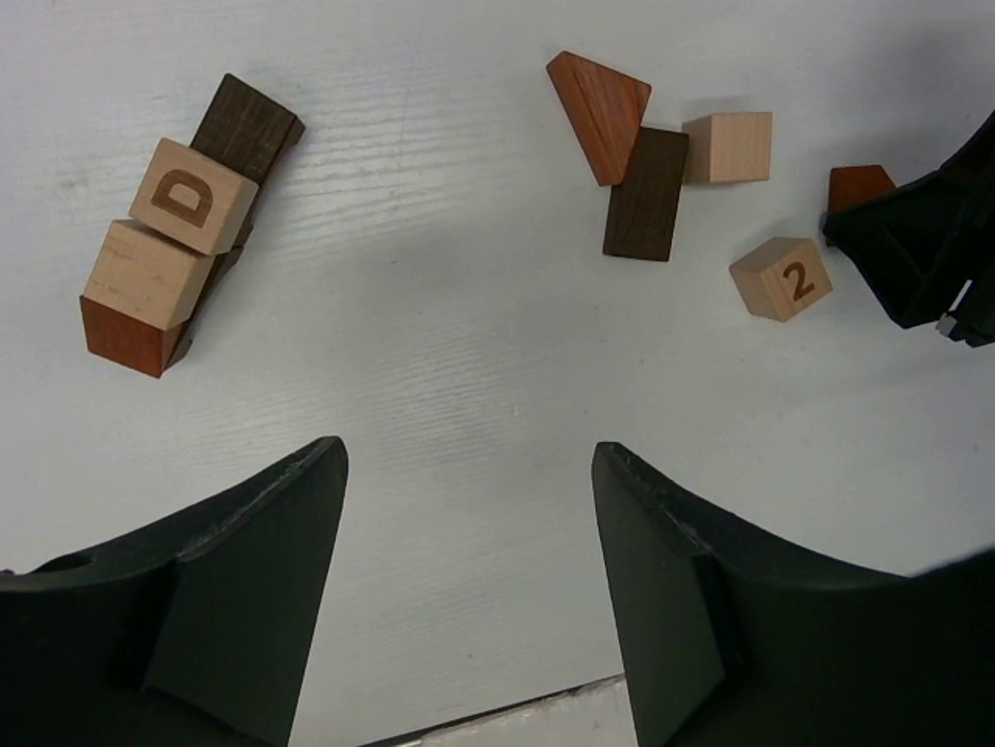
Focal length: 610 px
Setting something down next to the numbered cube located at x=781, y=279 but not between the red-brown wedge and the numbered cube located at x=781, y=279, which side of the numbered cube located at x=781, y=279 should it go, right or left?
right
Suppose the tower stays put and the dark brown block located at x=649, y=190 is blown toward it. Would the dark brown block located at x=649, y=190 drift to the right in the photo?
no
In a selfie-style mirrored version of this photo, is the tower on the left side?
no
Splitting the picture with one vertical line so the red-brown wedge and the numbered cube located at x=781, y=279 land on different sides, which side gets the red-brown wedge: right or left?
left
